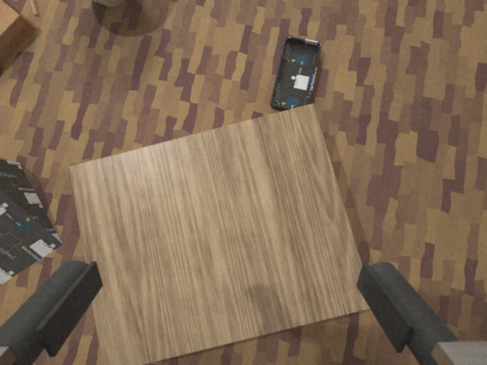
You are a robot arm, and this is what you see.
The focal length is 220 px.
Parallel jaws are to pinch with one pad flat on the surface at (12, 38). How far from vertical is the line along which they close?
around 90°
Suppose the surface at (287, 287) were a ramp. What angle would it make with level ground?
around 0°
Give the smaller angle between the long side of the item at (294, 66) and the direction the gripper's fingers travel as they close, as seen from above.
around 78°
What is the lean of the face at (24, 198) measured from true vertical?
around 0°
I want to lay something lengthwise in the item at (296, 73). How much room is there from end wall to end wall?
around 3 inches
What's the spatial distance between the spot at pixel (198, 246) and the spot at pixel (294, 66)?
around 9 inches
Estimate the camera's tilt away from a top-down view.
around 6°
